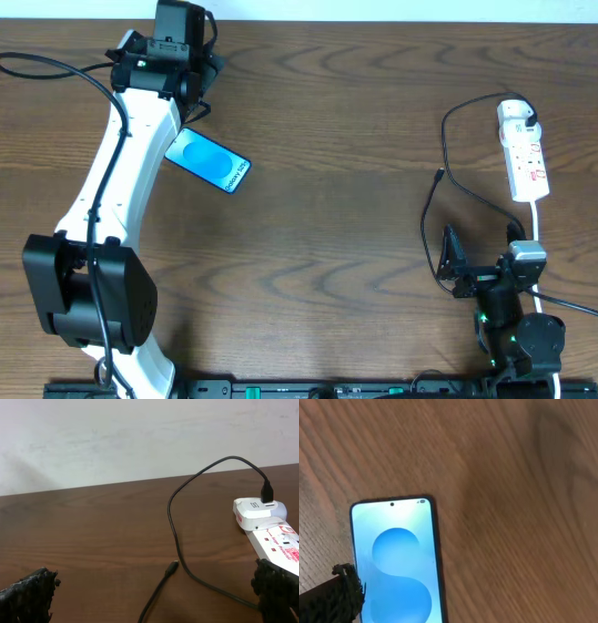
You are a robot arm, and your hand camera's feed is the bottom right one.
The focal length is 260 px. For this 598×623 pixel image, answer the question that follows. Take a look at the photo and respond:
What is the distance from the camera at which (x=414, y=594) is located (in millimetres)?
262

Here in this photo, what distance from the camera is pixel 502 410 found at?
0.288 m

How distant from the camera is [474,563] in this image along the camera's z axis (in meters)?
0.282

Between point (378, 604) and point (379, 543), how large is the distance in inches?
2.20

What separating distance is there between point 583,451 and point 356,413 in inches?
10.26

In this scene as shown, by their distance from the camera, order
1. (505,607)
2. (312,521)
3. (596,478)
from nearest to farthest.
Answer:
(312,521), (505,607), (596,478)

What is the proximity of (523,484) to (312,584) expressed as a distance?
0.754 feet

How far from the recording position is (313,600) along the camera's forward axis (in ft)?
0.269

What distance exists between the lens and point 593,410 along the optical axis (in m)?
0.310

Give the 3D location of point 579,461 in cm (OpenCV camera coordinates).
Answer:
(16.3, -6.2, 30.7)

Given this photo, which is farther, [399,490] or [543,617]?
[543,617]

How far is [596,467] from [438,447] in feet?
0.665

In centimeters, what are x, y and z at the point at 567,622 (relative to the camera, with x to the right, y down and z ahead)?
(14.4, 13.6, 30.5)

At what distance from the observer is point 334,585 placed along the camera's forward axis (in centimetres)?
9.3

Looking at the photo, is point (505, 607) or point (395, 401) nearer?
point (395, 401)

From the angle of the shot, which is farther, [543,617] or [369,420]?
[543,617]

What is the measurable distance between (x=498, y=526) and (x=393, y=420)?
15.4 centimetres

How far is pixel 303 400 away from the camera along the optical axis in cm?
25.2

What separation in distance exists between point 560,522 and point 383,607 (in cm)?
21.2

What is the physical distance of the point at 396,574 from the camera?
0.852 feet

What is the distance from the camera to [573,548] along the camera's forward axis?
30.6cm

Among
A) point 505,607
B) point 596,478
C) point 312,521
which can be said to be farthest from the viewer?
point 596,478

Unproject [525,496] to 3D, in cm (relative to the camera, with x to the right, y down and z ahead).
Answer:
(8.9, -1.7, 29.3)
